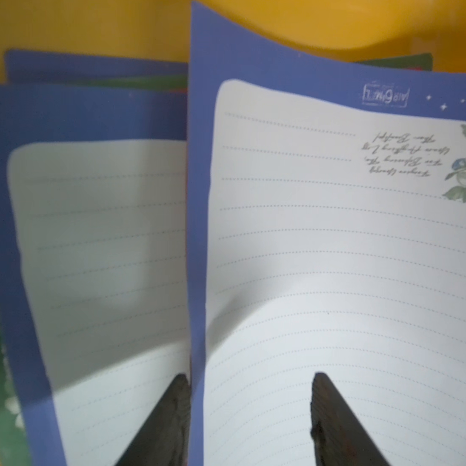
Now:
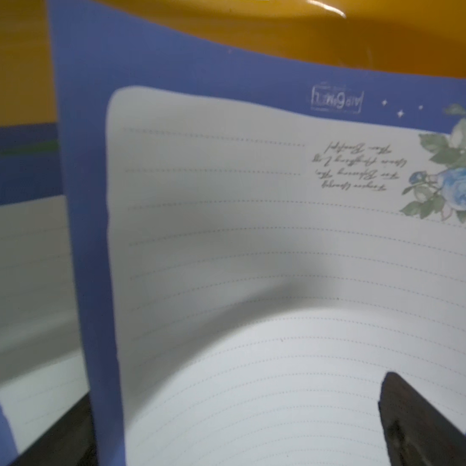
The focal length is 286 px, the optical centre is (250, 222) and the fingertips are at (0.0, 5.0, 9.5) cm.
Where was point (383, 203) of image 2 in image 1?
[426, 187]
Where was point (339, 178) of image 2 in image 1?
[385, 164]
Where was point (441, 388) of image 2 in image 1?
out of view
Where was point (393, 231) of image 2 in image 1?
[436, 214]
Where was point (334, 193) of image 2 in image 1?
[380, 178]
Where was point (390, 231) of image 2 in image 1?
[433, 214]
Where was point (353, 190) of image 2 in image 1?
[398, 175]
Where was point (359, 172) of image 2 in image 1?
[404, 159]
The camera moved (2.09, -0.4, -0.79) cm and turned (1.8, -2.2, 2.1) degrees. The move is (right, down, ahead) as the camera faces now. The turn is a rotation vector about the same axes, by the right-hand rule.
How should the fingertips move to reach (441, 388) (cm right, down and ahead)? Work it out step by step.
Same point in image 1: out of view, so can't triangulate
Depth by eye ≈ 13.2 cm
Right of the camera ≈ 8.8 cm
Down from the camera ≈ 7.2 cm
From the fingertips = (right, down, depth) - fingertips = (8.8, 7.2, 13.2) - (0.0, 5.0, 9.5) = (8.8, 2.2, 3.7) cm
Between the fingers? no
